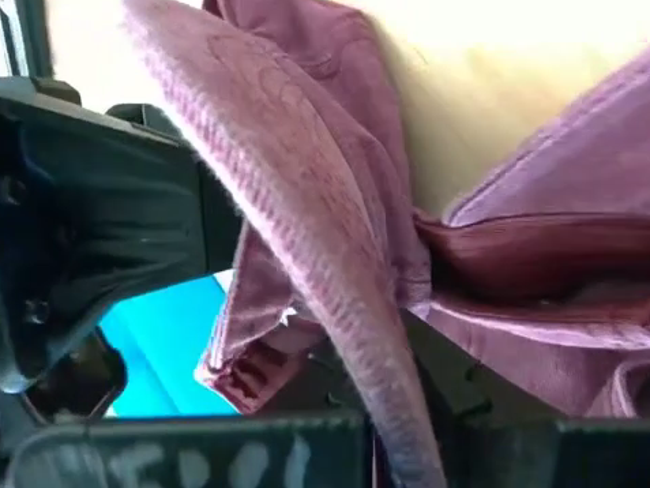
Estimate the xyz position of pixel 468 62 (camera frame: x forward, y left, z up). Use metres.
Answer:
(0.136, -0.045, 0.057)

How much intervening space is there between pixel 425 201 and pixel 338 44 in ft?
0.21

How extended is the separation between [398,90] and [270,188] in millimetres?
104

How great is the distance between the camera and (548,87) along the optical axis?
0.398ft

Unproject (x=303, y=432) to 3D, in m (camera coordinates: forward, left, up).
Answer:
(0.035, 0.002, -0.015)

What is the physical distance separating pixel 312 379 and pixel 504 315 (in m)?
0.08

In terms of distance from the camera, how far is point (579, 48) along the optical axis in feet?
0.37

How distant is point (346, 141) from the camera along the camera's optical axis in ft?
0.38

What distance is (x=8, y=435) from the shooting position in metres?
0.13

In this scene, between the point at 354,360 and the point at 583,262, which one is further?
the point at 583,262

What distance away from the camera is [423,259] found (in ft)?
0.44

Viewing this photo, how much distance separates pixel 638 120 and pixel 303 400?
0.09 metres

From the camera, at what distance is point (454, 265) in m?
0.13

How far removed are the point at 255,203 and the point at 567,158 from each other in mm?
78

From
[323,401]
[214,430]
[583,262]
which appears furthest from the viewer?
[583,262]

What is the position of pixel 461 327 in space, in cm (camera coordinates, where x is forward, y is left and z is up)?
(14.9, -4.7, -2.9)

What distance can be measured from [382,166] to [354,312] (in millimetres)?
68

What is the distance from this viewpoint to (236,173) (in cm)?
7.3

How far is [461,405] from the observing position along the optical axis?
61 millimetres

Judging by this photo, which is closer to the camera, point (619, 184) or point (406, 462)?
point (406, 462)

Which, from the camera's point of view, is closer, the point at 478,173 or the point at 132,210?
the point at 132,210

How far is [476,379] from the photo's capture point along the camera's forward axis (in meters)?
0.07

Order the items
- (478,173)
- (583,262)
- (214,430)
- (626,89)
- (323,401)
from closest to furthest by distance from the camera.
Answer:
1. (214,430)
2. (323,401)
3. (626,89)
4. (583,262)
5. (478,173)
